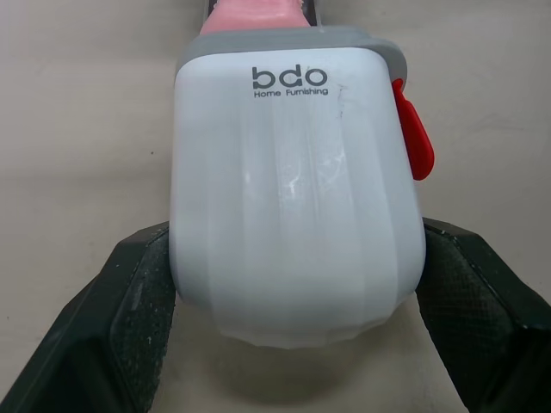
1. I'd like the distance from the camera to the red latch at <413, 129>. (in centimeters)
9.8 cm
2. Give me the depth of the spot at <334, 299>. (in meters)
0.068 m
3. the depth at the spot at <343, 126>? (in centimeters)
8.1 cm
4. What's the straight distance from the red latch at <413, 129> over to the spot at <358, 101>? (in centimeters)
2.4 cm
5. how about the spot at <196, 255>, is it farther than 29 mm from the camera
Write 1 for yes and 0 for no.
1
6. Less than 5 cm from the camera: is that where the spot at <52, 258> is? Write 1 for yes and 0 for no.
0
